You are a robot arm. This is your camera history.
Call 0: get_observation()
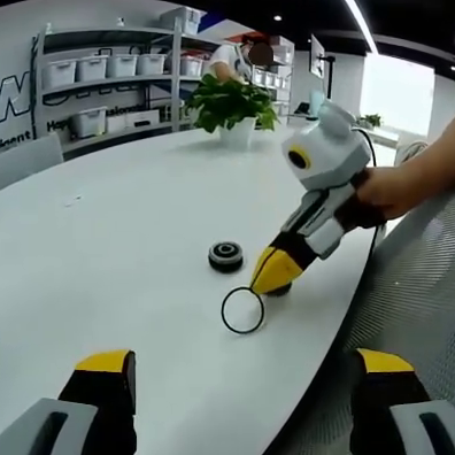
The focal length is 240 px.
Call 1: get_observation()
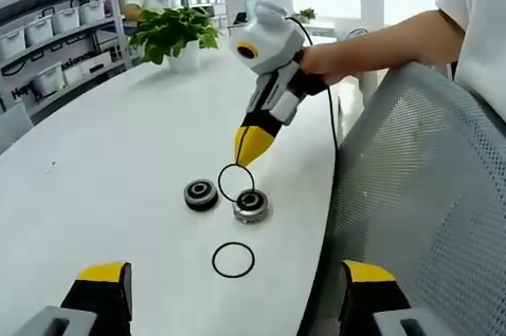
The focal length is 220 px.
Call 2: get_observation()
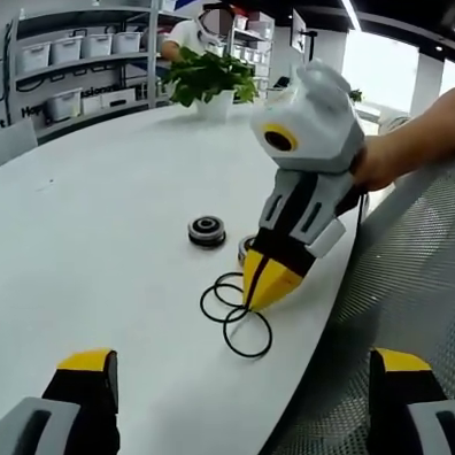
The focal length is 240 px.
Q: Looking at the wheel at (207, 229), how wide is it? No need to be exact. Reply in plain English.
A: Around 0.04 m, I'd say.
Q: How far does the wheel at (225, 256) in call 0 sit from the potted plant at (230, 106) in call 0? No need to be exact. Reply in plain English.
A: Best guess: 0.73 m.
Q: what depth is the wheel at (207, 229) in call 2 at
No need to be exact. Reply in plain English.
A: About 0.26 m.
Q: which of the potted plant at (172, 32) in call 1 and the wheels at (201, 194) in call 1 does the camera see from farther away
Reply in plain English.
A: The farther one is the potted plant.
